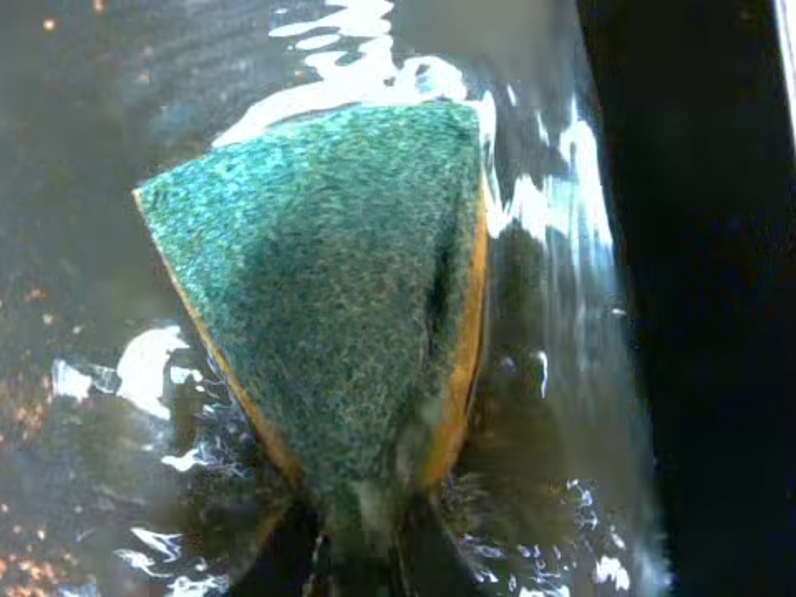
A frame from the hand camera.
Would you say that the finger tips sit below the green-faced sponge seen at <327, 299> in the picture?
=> Yes.
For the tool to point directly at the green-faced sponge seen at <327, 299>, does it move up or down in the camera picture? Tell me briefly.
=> Up in the wrist-cam view.
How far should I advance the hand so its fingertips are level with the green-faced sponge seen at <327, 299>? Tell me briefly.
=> Around 1.2 centimetres forward.
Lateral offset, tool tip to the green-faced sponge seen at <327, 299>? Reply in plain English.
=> 0.5 centimetres to the left to line up with the green-faced sponge seen at <327, 299>.
